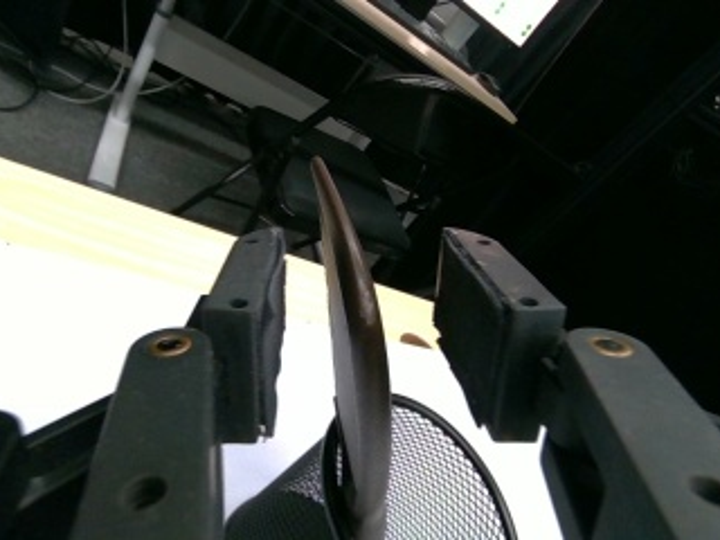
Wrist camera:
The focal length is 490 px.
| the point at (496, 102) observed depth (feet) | 4.3 |
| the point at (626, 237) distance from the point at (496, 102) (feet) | 1.5 |
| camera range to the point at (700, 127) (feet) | 3.7 |
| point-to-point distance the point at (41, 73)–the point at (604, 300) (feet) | 5.7 |
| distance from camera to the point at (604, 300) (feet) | 4.1 |
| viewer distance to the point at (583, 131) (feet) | 4.1 |
